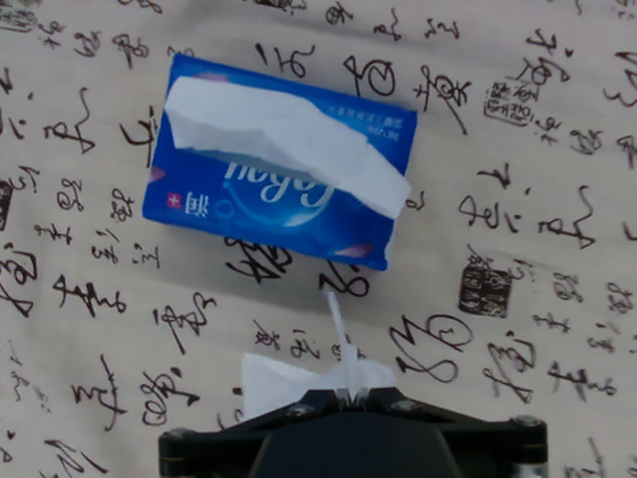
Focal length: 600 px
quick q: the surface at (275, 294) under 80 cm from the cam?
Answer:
Yes
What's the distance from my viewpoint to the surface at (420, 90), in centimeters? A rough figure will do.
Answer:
About 36 cm
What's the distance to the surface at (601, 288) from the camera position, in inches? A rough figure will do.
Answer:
About 14 in
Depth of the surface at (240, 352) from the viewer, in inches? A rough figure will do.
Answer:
About 15 in
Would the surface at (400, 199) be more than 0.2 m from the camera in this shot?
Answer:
Yes
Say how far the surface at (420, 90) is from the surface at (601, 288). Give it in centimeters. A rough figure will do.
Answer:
About 17 cm
